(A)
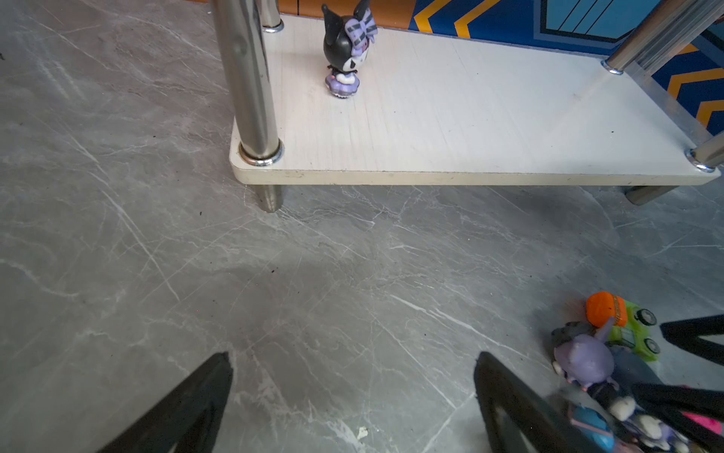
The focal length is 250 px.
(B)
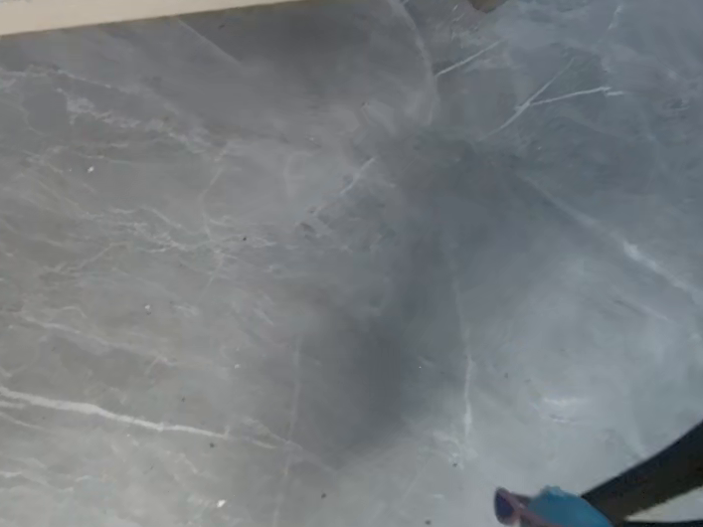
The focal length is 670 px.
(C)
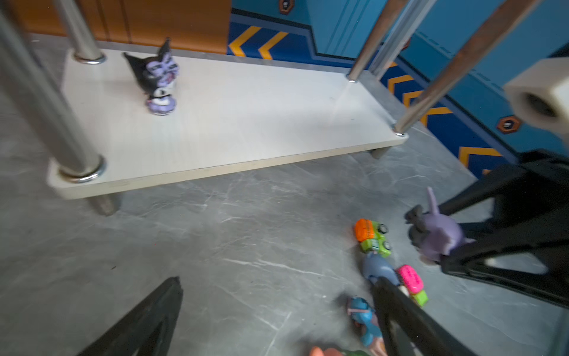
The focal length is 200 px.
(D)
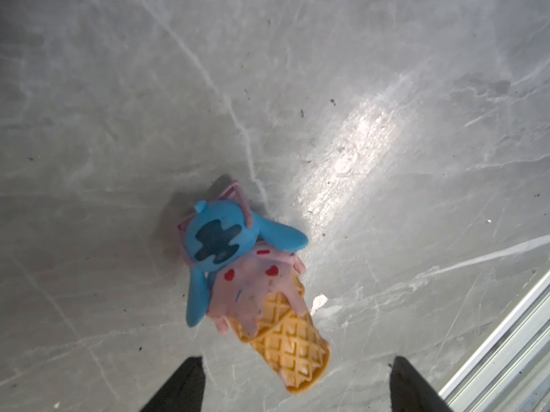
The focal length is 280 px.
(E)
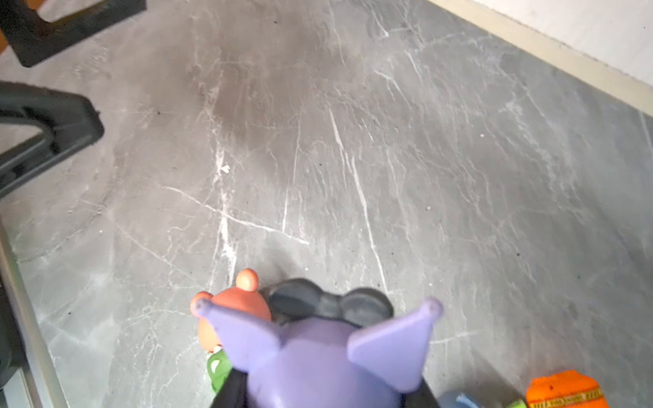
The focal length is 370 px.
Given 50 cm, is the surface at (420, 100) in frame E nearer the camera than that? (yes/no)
yes

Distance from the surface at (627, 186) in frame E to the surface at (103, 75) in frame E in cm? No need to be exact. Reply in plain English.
The distance of the surface at (103, 75) in frame E from the surface at (627, 186) in frame E is about 44 cm.

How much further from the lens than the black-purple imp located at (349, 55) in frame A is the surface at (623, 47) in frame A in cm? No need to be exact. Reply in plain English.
Relative to the camera, the surface at (623, 47) in frame A is deeper than the black-purple imp located at (349, 55) in frame A by 15 cm.

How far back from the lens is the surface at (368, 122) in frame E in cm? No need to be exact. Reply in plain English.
The camera is separated from the surface at (368, 122) in frame E by 25 cm.

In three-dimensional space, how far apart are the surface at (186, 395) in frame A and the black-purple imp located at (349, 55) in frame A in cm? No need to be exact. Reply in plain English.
The vector from the surface at (186, 395) in frame A to the black-purple imp located at (349, 55) in frame A has a length of 20 cm.

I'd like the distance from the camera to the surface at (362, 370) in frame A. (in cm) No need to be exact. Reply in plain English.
The depth of the surface at (362, 370) in frame A is 19 cm.

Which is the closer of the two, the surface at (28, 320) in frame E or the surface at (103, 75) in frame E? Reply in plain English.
Of the surface at (103, 75) in frame E and the surface at (28, 320) in frame E, the one nearer the lens is the surface at (28, 320) in frame E.

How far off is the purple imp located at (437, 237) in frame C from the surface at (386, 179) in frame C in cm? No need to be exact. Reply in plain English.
As the crow flies, the surface at (386, 179) in frame C to the purple imp located at (437, 237) in frame C is 28 cm.

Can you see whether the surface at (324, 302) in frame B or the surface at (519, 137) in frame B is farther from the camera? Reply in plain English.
Ranking the surface at (324, 302) in frame B and the surface at (519, 137) in frame B by depth, the farther comes out as the surface at (519, 137) in frame B.

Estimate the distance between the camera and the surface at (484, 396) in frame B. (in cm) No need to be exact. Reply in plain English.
The surface at (484, 396) in frame B is at a depth of 33 cm.

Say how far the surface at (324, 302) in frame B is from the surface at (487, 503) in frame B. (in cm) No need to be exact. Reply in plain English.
The direct distance between the surface at (324, 302) in frame B and the surface at (487, 503) in frame B works out to 11 cm.

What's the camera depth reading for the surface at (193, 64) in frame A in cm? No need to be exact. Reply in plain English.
The range from the camera to the surface at (193, 64) in frame A is 31 cm.

